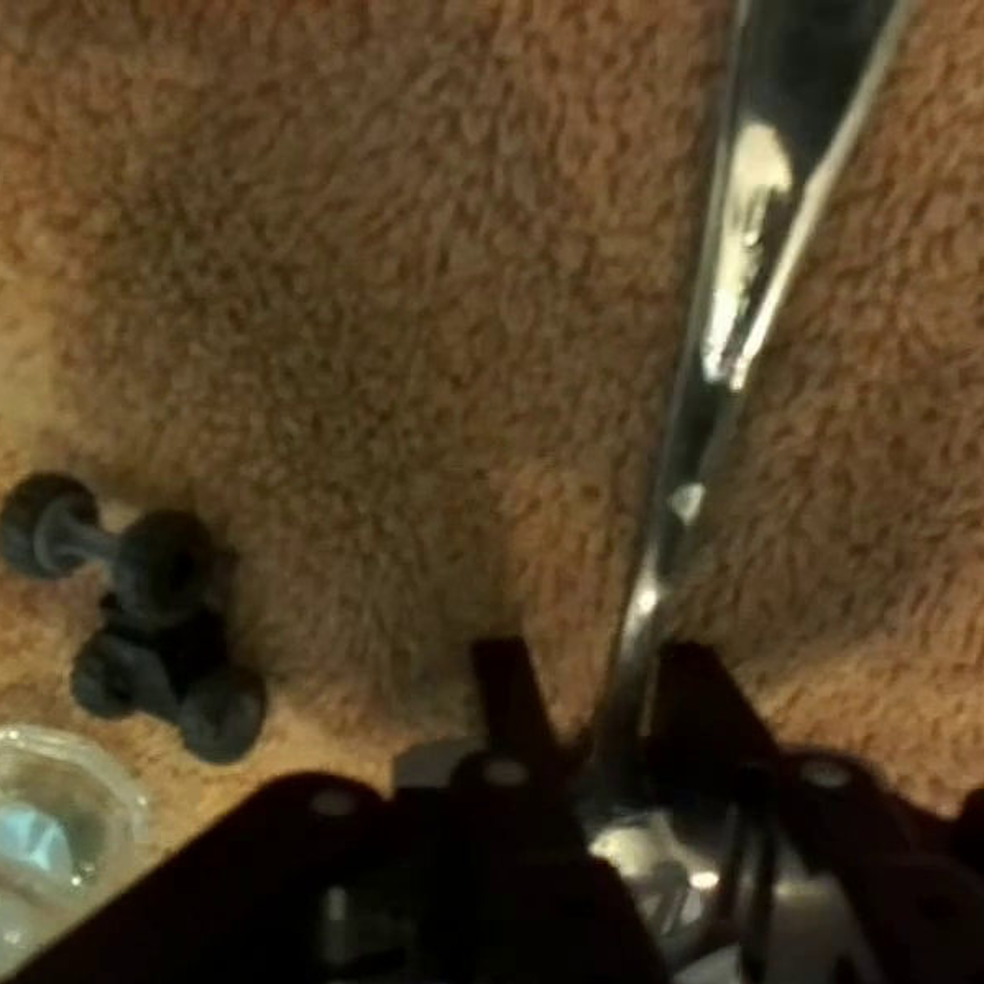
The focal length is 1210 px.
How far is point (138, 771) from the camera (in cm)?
17.5
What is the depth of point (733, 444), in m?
0.152
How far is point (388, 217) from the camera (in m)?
0.144
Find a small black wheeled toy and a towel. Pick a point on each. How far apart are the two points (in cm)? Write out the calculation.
Small black wheeled toy: at (156, 667), depth ≈ 15.6 cm
Towel: at (237, 257), depth ≈ 14.7 cm
Gap in the image plane ≈ 5.2 cm
Depth gap = 15.6 - 14.7 = 0.9 cm
Total distance = √(gap in the image plane² + depth gap²) = √(5.2² + 0.9²) = 5.3 cm
